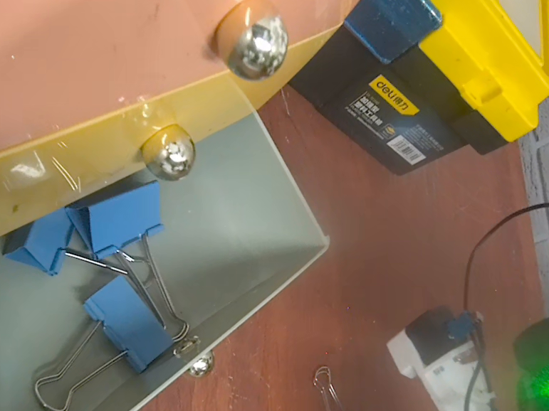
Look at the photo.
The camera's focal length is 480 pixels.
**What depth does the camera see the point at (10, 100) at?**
Around 12.4 cm.

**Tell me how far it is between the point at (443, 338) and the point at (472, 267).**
Around 30.7 cm.

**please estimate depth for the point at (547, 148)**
Around 79.0 cm.

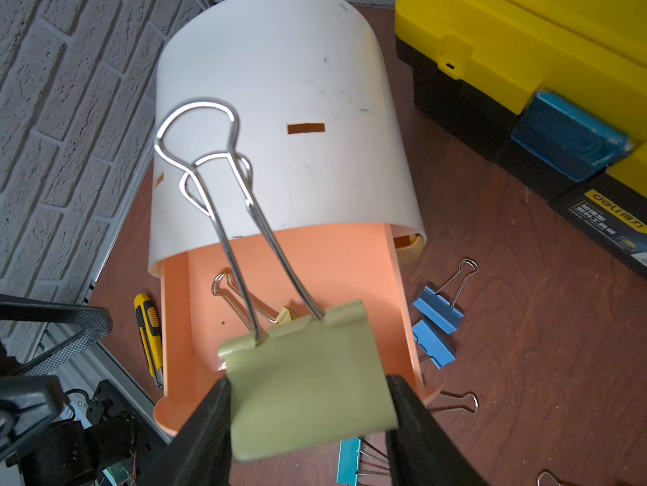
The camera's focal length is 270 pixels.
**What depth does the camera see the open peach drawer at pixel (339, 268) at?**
Around 19.5 cm.

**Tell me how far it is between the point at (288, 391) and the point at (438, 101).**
Around 33.1 cm.

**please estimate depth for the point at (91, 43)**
Around 45.1 cm.

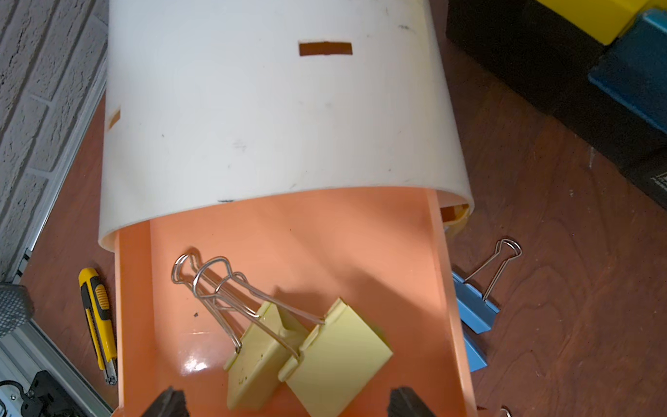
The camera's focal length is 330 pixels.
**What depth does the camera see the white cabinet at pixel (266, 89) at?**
Around 13.1 cm.

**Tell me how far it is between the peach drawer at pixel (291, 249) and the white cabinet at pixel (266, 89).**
Around 8.6 cm.

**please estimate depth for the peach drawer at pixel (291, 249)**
Around 18.5 cm.

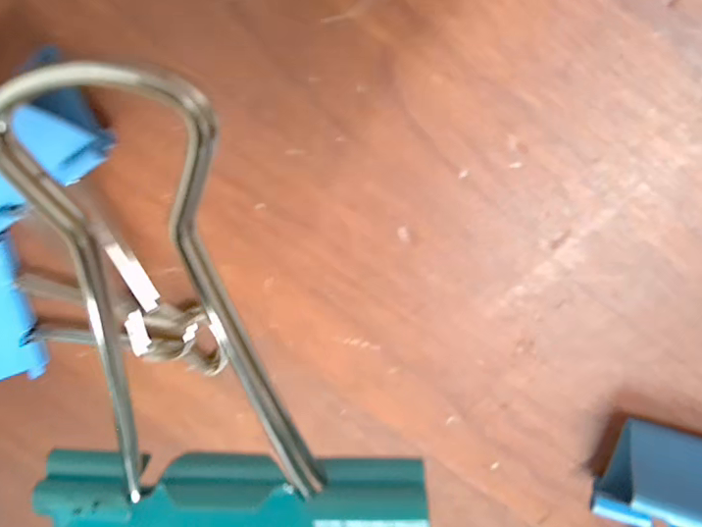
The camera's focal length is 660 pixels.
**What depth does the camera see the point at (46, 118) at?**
Around 13.6 cm.

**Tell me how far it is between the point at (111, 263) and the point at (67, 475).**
Around 9.8 cm.

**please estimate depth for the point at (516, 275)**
Around 15.5 cm.

